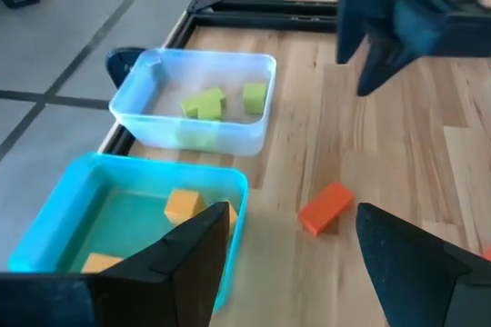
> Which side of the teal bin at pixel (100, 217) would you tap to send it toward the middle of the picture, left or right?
left
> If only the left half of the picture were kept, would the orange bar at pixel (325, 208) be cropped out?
yes
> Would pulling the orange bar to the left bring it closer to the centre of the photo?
yes
